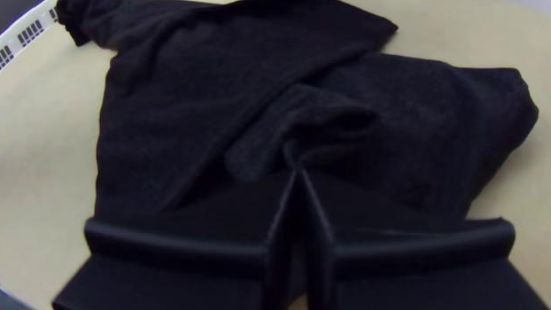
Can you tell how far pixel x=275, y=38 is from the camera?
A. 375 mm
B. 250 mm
B
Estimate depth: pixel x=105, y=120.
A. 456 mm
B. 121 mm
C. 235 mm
C
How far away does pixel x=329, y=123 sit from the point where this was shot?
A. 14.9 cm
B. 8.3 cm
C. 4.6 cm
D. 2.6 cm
A
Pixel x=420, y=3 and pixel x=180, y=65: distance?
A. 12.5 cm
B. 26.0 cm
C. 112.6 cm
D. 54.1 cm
B
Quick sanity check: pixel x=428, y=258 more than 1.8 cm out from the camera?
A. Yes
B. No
A
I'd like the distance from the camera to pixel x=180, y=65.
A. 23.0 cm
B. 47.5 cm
A
